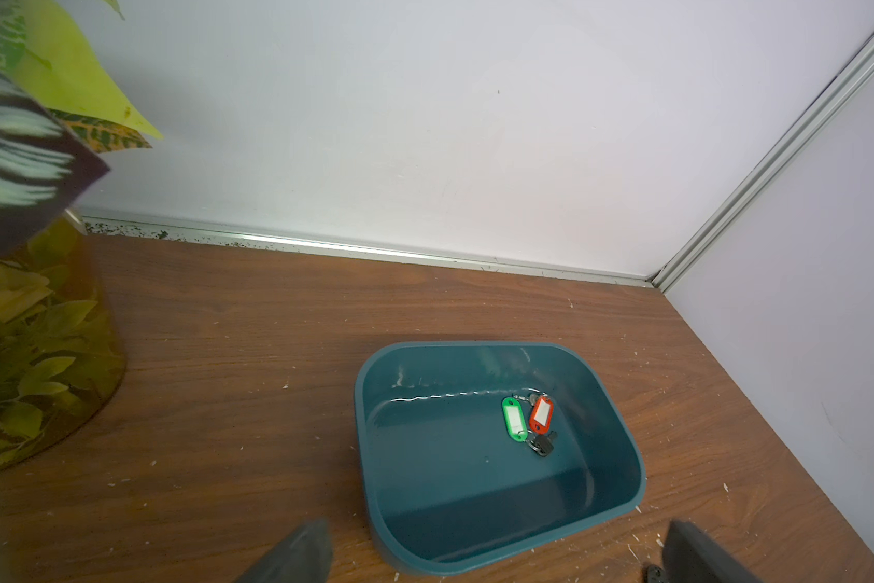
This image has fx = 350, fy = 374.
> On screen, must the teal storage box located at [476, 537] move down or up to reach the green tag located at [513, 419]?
Up.
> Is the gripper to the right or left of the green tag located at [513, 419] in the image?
Left.
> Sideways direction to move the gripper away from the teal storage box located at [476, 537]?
Right.
